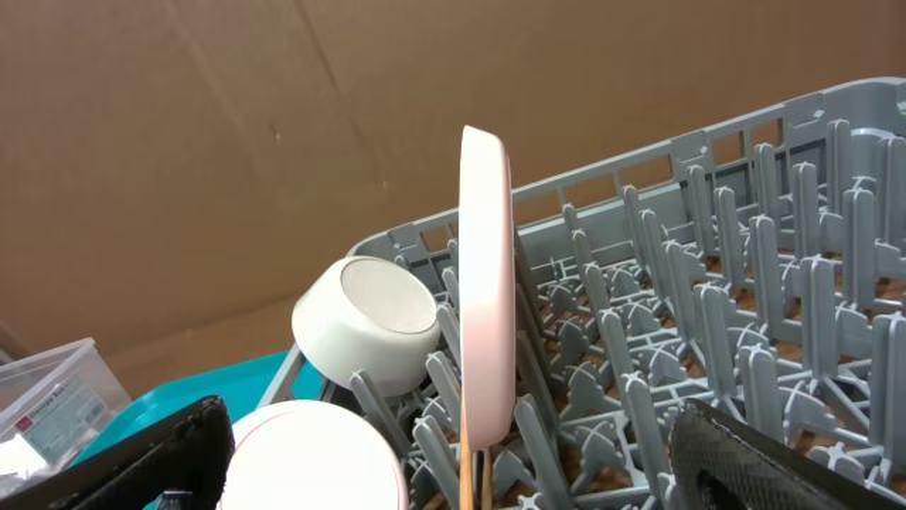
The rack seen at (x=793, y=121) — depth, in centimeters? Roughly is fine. I'd say 39 cm.
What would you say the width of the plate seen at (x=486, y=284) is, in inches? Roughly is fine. Around 1 in across.
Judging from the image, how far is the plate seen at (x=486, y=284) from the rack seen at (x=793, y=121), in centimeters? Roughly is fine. That's roughly 37 cm.
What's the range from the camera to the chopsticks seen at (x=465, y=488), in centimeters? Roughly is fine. Roughly 23 cm.
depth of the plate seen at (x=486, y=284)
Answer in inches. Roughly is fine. Its depth is about 7 in.
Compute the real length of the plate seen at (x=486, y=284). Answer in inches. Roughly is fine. About 6 in.
